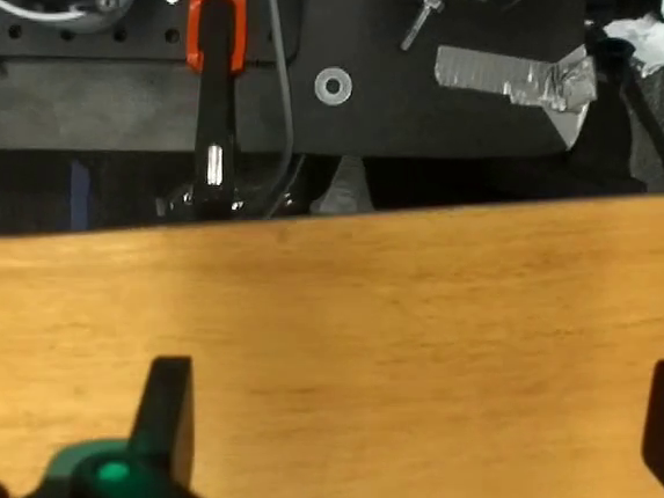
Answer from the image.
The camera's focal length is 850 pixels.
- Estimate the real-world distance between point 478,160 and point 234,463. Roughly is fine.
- ~25 cm.
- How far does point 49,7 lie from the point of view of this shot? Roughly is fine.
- ~36 cm.
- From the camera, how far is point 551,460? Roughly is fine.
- ~34 cm.
